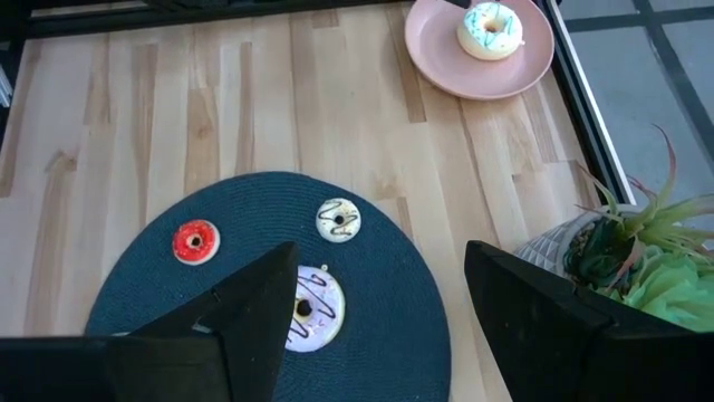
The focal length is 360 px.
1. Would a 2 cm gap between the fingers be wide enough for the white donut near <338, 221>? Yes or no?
no
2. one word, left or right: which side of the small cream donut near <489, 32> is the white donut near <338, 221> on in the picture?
left
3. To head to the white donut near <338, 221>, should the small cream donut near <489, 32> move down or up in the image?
down
